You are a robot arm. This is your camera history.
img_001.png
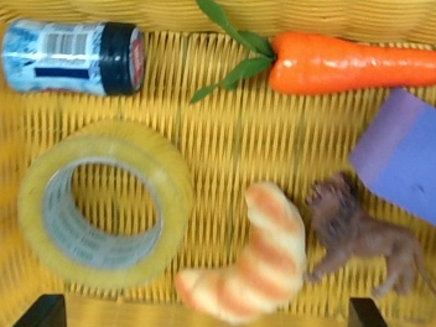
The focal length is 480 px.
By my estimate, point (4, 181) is 359 mm from the camera.
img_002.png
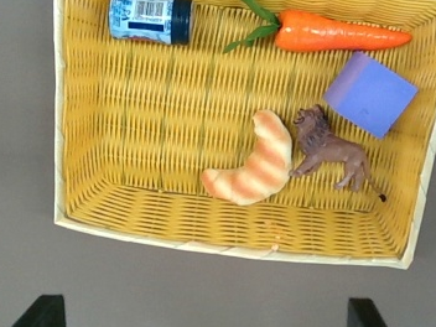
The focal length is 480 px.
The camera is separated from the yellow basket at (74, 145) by 510 mm.
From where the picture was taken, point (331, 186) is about 546 mm away.
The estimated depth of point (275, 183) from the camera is 512 mm.
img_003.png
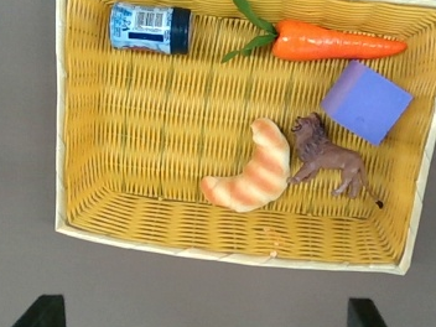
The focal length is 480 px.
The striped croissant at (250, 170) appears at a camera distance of 529 mm.
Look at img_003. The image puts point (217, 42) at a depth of 512 mm.
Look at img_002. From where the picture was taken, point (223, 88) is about 522 mm away.
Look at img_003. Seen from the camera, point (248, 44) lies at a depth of 494 mm.
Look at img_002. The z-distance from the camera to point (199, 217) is 545 mm.
